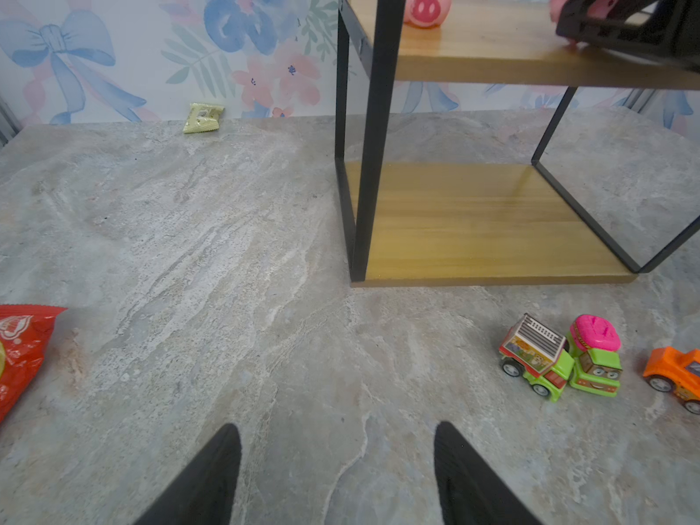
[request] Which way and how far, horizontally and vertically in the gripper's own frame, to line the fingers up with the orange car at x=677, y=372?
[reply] Go 25.3 centimeters to the right and 7.4 centimeters down.
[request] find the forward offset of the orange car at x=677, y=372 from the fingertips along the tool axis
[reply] Roughly 9.7 centimeters ahead of the tips.
